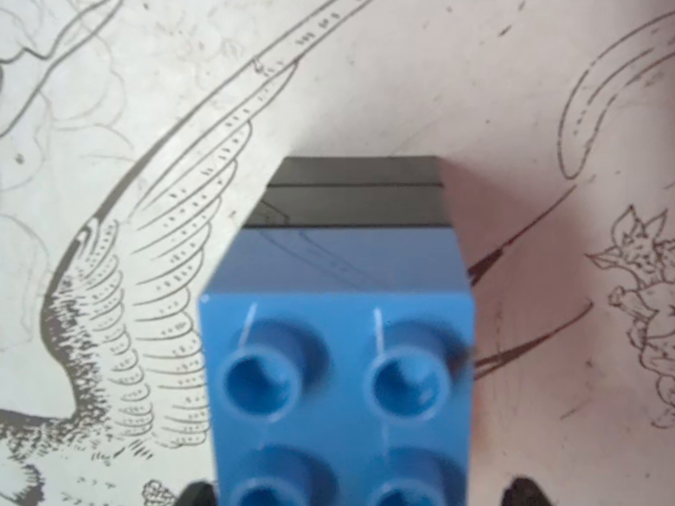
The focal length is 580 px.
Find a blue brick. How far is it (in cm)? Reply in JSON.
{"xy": [335, 312], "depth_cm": 6.5}
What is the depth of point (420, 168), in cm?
11.5
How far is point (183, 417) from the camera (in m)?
0.14
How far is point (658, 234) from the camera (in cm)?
12.2
